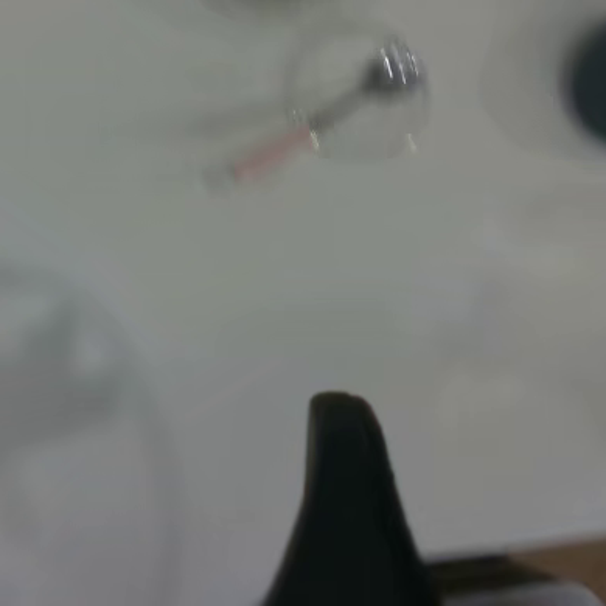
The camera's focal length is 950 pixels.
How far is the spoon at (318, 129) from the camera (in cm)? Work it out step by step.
Real size ≈ 12.6 cm
Edge pixels: (253, 179), (415, 56)
Size in pixels = sqrt((415 - 253)^2 + (179 - 56)^2) = 203 px
Depth = focal length * real size / size in pixels = 950 * 12.6 / 203 = 59.0 cm
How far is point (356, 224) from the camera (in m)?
0.57
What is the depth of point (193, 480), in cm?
54.2
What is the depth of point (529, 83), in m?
0.59
